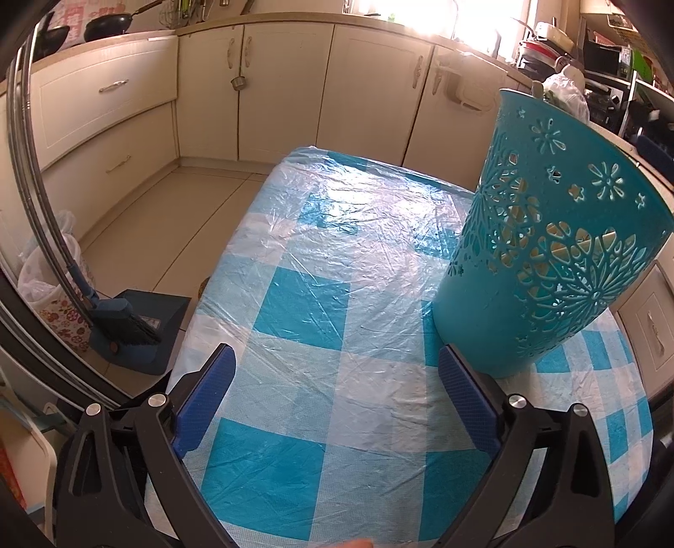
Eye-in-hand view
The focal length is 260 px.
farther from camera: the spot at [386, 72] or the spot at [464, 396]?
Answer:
the spot at [386, 72]
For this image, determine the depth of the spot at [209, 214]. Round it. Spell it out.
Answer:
ninety centimetres
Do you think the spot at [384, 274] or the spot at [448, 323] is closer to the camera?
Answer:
the spot at [448, 323]
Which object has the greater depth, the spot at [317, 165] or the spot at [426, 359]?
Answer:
the spot at [317, 165]
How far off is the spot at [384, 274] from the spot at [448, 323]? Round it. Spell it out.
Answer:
six centimetres
